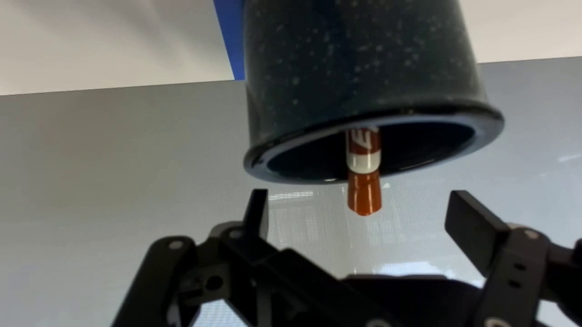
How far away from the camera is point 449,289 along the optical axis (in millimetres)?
92

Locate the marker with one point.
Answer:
[363, 190]

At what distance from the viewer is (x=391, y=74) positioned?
9.6cm

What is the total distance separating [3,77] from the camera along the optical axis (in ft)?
0.686

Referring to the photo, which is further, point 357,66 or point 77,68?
point 77,68

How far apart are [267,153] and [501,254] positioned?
8.0 cm

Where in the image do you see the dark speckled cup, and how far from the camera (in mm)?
[363, 59], 99 mm

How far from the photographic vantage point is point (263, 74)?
0.121 meters

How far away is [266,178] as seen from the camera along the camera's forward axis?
15.5 cm

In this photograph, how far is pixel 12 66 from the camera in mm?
199

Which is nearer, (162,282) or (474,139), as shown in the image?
(162,282)

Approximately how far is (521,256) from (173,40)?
7.50 inches

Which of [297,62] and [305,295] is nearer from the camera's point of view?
[305,295]

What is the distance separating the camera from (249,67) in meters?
0.134

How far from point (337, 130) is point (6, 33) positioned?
0.615ft

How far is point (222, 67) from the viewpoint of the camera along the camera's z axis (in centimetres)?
22.0

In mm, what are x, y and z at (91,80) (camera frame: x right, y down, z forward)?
(-133, -56, 220)

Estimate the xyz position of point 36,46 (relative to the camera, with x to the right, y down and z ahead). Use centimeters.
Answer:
(-14.2, -6.5, 18.5)

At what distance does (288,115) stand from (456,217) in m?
0.096
